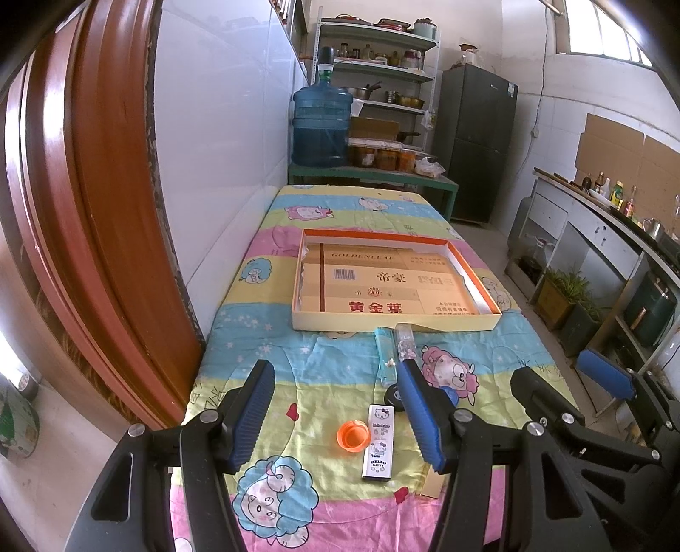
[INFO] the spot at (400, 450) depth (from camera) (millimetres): 213
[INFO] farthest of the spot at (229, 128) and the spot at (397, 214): spot at (397, 214)
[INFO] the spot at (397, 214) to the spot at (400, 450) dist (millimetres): 607
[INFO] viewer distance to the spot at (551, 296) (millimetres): 1074
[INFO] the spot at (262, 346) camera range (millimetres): 299
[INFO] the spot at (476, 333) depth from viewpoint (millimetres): 340
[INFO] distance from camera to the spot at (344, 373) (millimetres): 281
